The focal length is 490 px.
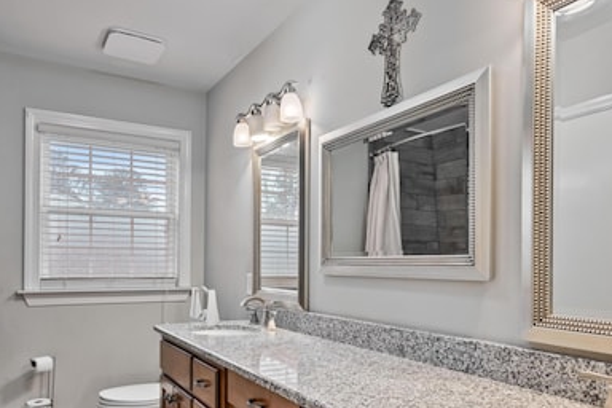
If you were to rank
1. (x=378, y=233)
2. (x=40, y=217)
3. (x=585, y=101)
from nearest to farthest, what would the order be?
(x=585, y=101) → (x=378, y=233) → (x=40, y=217)

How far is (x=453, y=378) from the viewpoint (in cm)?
135

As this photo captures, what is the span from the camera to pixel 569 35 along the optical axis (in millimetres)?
1291

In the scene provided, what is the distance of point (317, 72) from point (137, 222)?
5.81ft

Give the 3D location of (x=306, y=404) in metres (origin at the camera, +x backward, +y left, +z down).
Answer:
(-1.15, 0.00, 0.50)

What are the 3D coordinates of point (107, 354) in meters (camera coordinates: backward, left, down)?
(-3.19, 1.33, 1.02)

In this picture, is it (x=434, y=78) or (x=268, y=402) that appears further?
(x=434, y=78)

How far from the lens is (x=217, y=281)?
11.0ft

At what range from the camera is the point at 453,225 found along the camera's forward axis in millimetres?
1589

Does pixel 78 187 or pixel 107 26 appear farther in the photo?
pixel 78 187

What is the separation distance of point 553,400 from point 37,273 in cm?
300

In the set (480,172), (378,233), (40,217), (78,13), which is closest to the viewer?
(480,172)

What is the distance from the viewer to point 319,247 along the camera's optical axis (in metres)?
2.27

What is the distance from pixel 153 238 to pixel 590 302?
292cm

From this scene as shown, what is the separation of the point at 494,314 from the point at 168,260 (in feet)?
8.55

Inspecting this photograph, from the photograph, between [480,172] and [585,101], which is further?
[480,172]

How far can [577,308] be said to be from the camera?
1185 mm

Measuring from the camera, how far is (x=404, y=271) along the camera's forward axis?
176 centimetres

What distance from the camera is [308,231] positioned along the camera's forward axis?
7.81 ft

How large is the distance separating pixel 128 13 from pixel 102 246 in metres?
1.49

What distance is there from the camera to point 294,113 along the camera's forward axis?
7.88 ft

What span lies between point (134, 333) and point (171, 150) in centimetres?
133

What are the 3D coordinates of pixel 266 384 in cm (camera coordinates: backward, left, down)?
(-134, 11, 52)
